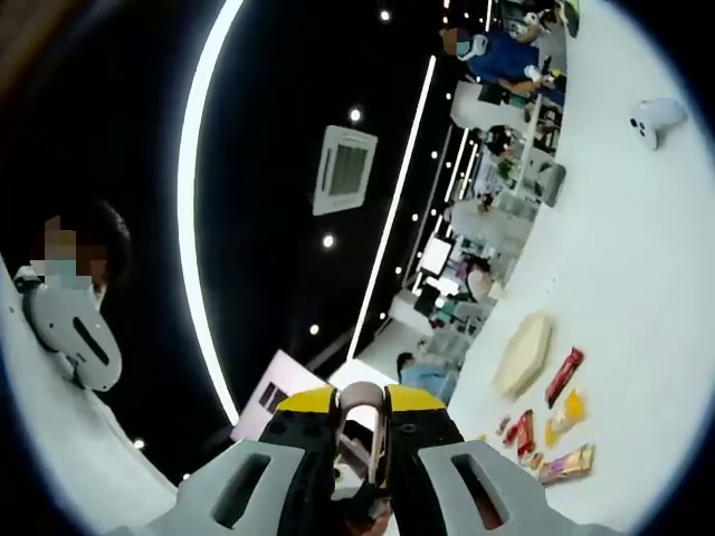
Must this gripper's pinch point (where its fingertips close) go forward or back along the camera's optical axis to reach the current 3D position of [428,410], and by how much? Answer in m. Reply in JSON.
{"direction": "back", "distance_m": 0.049}

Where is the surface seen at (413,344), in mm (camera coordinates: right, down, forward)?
(1316, 1723, 5753)

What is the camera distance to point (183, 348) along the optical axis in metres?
1.904

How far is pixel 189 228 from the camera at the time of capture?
1.270m

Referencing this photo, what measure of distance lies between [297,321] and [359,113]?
9.700 feet

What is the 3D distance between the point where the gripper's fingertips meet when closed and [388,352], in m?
5.999

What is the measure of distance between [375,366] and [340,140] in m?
5.077

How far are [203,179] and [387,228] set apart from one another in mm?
3283

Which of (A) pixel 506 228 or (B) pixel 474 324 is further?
(B) pixel 474 324

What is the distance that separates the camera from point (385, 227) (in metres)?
4.187

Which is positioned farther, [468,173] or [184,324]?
[468,173]

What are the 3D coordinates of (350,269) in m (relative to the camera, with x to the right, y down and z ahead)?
(-0.196, -0.118, 3.907)

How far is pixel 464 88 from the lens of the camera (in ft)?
12.670

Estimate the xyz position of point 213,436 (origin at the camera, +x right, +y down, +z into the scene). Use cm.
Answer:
(-241.9, 260.4, 263.2)

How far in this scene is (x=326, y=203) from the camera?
244.4 cm

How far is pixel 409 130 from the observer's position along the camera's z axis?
3.363m

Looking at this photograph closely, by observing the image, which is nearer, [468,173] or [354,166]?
[354,166]

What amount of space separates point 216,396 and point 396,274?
470.4 cm

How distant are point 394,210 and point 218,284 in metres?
3.193

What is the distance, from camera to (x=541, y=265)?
0.596 metres

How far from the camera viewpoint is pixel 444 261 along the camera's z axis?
3.074 m

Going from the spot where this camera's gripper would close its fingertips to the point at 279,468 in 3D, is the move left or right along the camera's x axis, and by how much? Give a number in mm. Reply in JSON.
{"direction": "left", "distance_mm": 33}

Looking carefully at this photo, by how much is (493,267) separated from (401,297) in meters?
3.529

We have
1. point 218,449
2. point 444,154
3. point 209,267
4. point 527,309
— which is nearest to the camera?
point 527,309

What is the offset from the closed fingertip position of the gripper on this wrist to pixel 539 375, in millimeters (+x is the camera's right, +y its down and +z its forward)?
(318, 129, 193)

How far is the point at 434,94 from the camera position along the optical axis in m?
3.625

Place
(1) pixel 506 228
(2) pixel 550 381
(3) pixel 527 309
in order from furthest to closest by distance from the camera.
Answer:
(1) pixel 506 228 > (3) pixel 527 309 > (2) pixel 550 381
